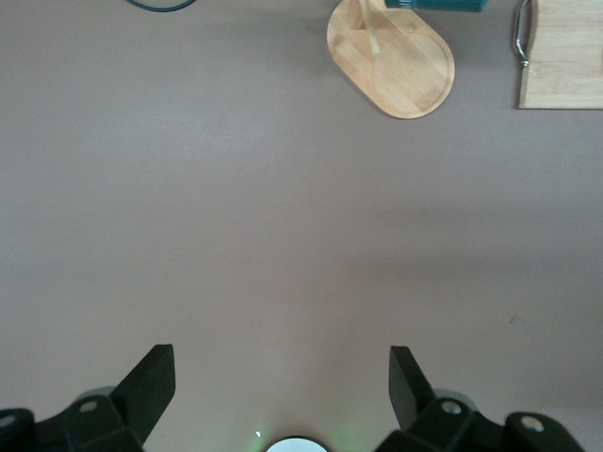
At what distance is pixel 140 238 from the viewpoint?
25.42 inches

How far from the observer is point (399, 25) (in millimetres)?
556

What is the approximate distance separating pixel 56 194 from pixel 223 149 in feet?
1.022

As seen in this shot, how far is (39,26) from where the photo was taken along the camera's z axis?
0.587 metres

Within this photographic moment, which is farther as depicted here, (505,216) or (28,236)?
(28,236)

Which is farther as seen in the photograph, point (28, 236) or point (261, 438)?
point (261, 438)

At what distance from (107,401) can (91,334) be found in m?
0.686

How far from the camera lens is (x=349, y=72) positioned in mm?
571

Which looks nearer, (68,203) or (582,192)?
(582,192)

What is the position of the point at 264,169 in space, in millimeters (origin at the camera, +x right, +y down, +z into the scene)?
(-68, -101, 615)

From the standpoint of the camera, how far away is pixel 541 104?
1.849ft

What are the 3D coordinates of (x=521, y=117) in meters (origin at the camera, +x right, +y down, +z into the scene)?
(0.349, -0.182, 0.583)

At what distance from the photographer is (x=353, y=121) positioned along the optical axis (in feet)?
1.951

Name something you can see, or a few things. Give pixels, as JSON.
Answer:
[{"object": "cup", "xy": [435, 5]}]

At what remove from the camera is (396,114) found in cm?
58.0

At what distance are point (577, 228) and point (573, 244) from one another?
28 millimetres

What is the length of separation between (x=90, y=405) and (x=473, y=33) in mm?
666

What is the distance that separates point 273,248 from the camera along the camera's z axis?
639mm
